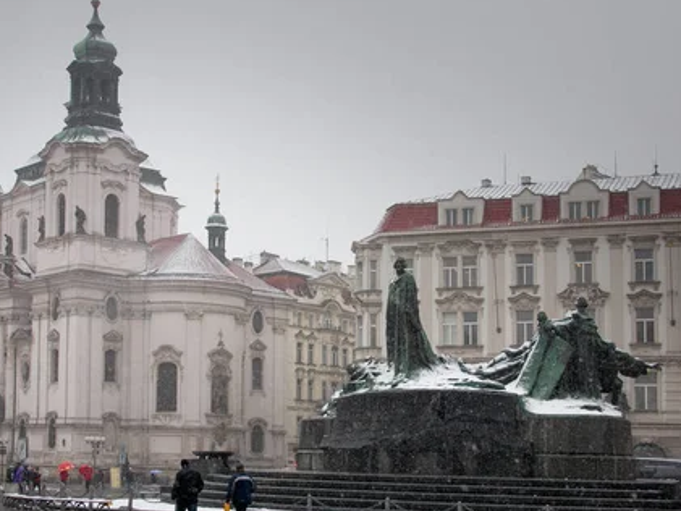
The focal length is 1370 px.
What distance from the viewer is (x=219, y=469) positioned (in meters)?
35.1

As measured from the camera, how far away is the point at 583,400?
29.9m

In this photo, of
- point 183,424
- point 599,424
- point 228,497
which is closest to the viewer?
point 228,497

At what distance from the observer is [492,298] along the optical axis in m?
57.5

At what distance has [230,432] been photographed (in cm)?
7811

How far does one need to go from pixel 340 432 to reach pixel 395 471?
6.89ft

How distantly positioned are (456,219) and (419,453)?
3065 cm

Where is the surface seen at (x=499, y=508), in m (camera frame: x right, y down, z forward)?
(3.03, 4.84, 26.23)

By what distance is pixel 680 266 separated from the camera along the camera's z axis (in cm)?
5485

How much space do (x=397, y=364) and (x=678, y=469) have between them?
1232cm

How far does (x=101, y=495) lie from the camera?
48095 millimetres

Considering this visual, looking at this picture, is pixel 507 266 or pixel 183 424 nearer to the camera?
pixel 507 266

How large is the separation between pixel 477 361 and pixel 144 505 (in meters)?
27.3

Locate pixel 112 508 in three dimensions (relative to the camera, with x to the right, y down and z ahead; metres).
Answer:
(-5.37, 5.96, 32.19)

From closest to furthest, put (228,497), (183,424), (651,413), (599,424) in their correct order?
(228,497)
(599,424)
(651,413)
(183,424)

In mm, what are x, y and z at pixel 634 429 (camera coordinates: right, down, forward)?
(11575, 6838, 53942)

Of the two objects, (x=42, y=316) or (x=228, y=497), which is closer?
(x=228, y=497)

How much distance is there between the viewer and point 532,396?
99.1 feet

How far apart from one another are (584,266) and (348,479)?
29.3m

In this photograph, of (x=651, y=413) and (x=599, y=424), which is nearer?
(x=599, y=424)

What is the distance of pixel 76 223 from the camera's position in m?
76.0

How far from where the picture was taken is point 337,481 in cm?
2908

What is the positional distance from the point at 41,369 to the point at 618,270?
116 feet
